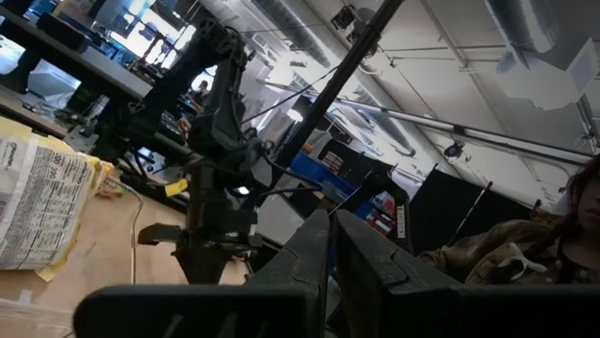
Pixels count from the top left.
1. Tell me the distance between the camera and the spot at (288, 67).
4.93 m
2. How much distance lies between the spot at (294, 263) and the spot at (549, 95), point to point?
2.90 m
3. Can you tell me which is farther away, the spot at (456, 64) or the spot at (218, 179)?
The spot at (456, 64)
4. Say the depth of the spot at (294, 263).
0.07 m
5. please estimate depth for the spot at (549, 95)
2.23 m
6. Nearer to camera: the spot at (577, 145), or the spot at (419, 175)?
The spot at (577, 145)
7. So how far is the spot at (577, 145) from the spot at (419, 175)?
2.07 m
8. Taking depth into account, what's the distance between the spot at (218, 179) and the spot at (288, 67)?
4.79 m
